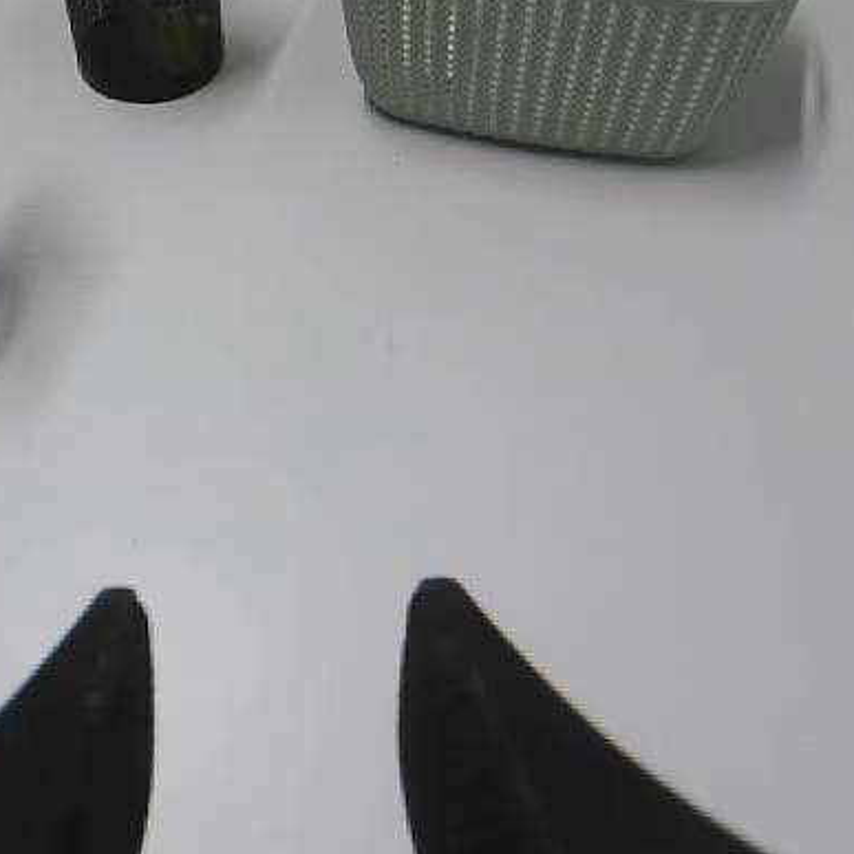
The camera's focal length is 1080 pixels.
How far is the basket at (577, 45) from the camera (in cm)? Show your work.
Actual size ≈ 17.4 cm
Edges: (354, 58), (762, 58)
Size in pixels = 762 - 354 = 408 px
Distance from the camera = focal length × actual size / size in pixels = 1080 × 17.4 / 408 = 46.1 cm
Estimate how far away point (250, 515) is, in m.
0.39
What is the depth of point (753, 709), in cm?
33.6
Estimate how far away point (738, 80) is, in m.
0.45
